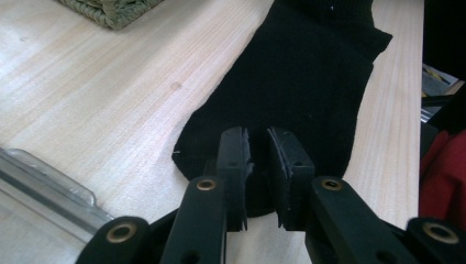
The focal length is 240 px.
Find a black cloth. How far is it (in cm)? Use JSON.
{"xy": [291, 86], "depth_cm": 14.1}
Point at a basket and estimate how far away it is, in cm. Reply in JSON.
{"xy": [113, 13], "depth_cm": 13.5}
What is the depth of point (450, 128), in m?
0.35
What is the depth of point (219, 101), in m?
0.12
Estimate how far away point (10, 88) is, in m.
0.11
